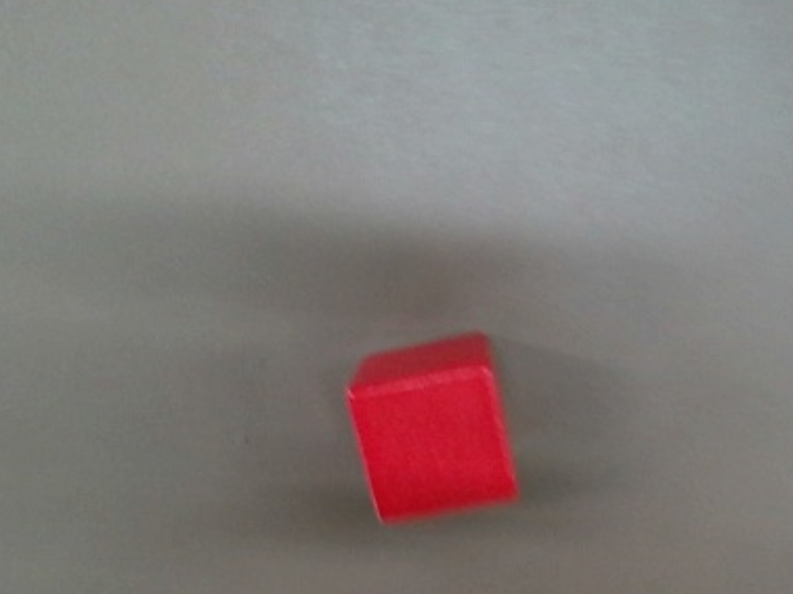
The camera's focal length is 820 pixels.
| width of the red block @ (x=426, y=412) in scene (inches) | 2 |
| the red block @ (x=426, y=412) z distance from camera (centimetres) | 27 |
